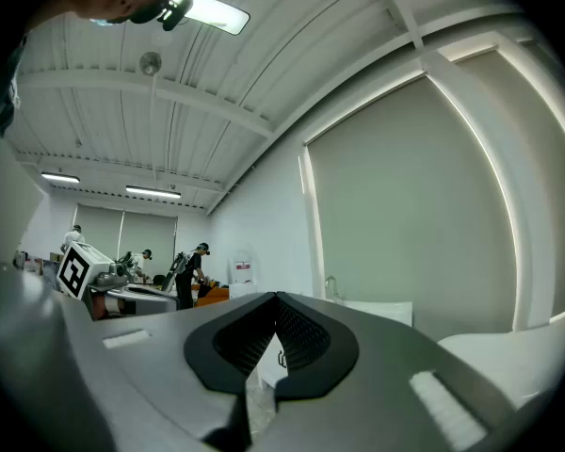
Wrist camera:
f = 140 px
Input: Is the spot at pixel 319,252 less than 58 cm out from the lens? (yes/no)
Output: No
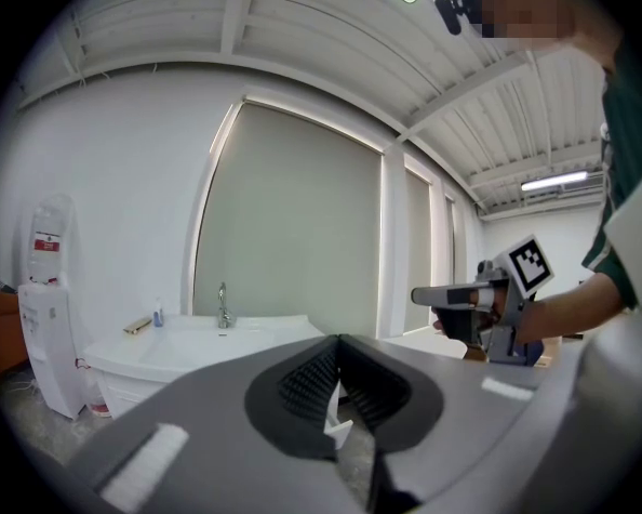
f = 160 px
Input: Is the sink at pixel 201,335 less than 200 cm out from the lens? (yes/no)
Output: Yes
